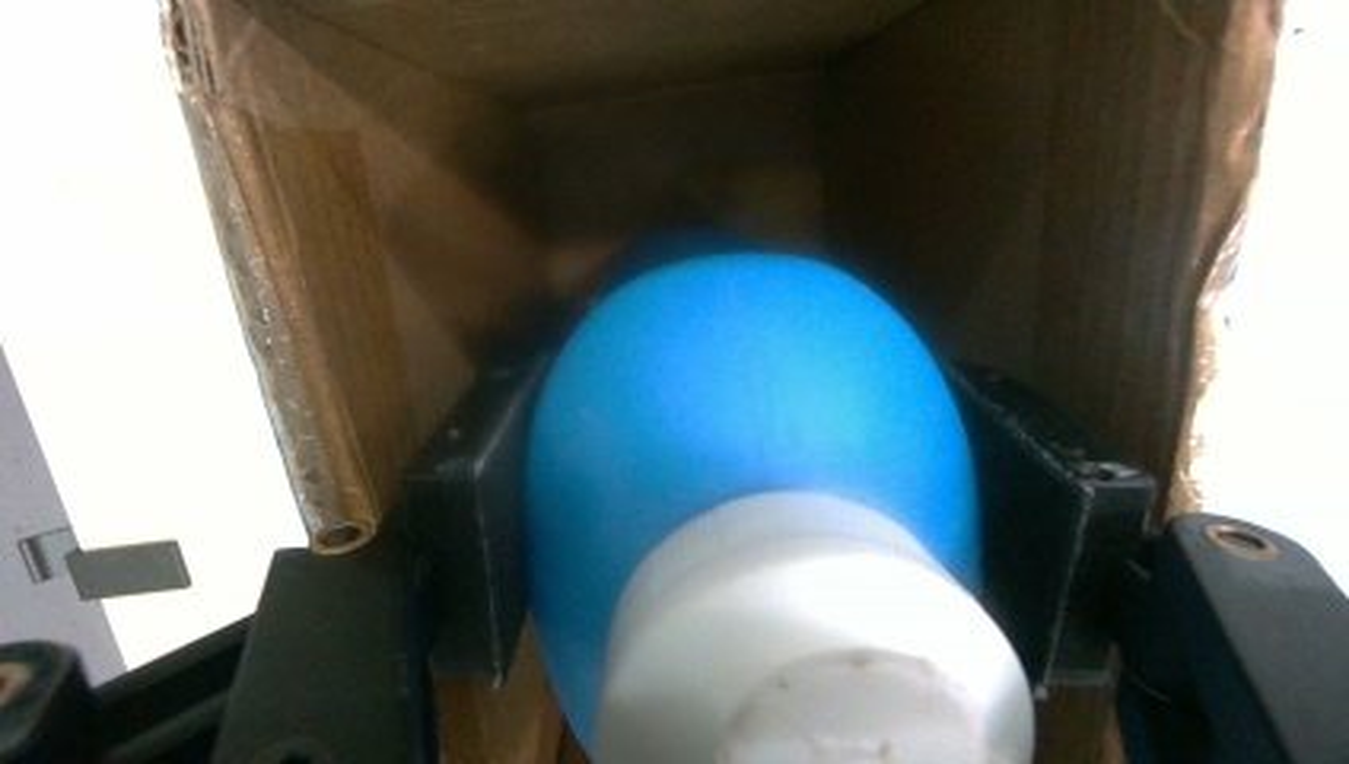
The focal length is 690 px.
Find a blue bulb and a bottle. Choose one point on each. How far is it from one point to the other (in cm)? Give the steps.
Blue bulb: at (746, 380), depth ≈ 7.3 cm
Bottle: at (771, 631), depth ≈ 5.2 cm
Gap in the image plane ≈ 1.9 cm
Depth gap = 7.3 − 5.2 = 2.1 cm
Distance = √(gap in the image plane² + depth gap²) = √(1.9² + 2.1²) = 2.8 cm
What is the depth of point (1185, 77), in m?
0.071
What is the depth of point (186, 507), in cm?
26.9
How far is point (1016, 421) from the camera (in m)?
0.079
